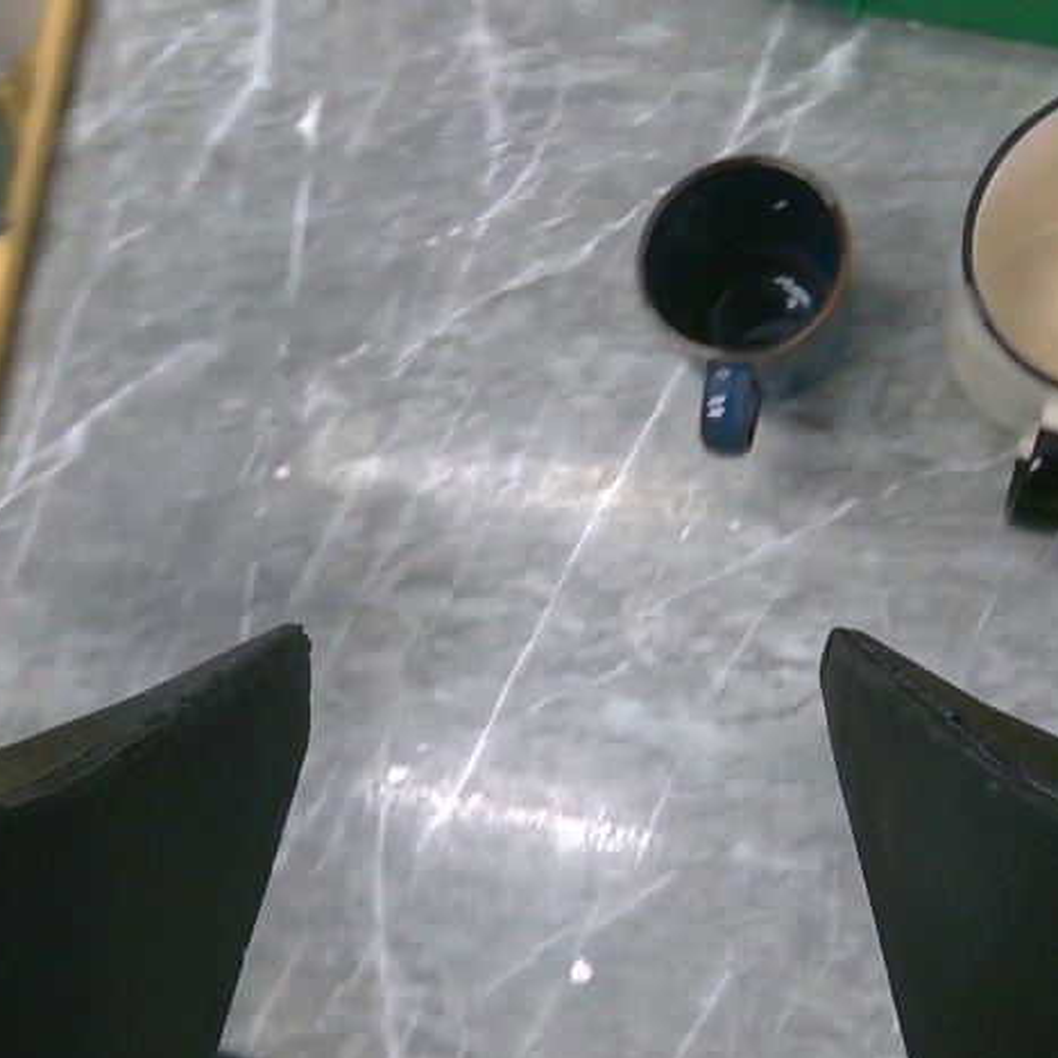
Question: Which side edge of the image is the handle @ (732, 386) close to, left or right?
Answer: right

Question: In normalised coordinates running from -1 at the left edge to +1 at the right edge, is the handle's horizontal coordinate negative or positive?
Answer: positive

